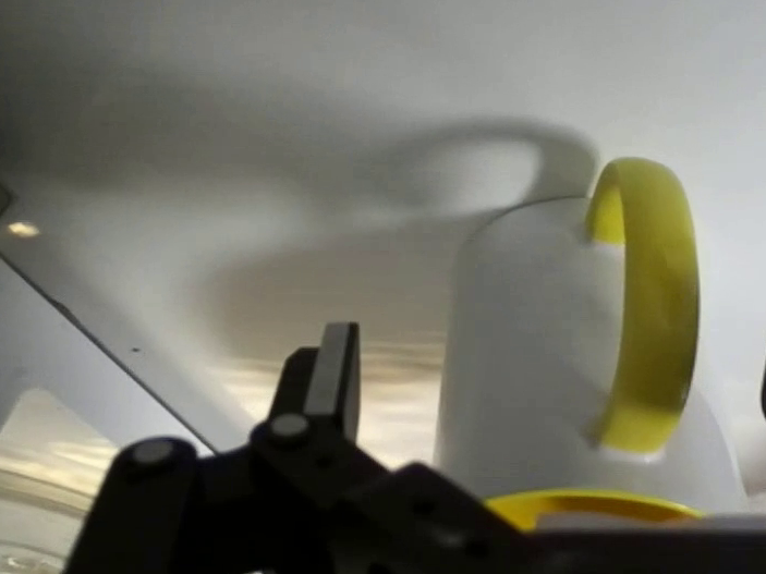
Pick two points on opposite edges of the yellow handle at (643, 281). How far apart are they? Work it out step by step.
True span ≈ 7.0 cm
Edges: (637, 159), (653, 450)
Span in pixels = √((653 − 637)² + (450 − 159)²) = 291 px
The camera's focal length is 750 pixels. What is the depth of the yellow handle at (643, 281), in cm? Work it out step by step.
Depth = focal length × true span ÷ span in pixels = 750 × 7.0 ÷ 291 = 18.0 cm
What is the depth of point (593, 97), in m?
0.20
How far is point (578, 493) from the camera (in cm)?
15.6
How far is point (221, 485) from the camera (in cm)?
11.3
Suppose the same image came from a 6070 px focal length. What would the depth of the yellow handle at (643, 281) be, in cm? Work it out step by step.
Depth = focal length × true span ÷ span in pixels = 6070 × 7.0 ÷ 291 = 146.0 cm
